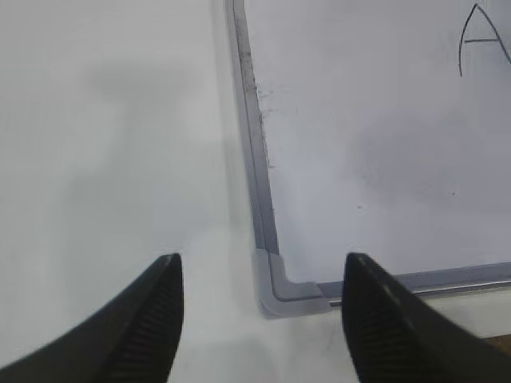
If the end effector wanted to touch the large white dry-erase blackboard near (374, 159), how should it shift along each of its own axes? Right by 9.3 cm; down by 2.8 cm; forward by 20.2 cm
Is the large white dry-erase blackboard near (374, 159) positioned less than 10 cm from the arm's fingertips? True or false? False
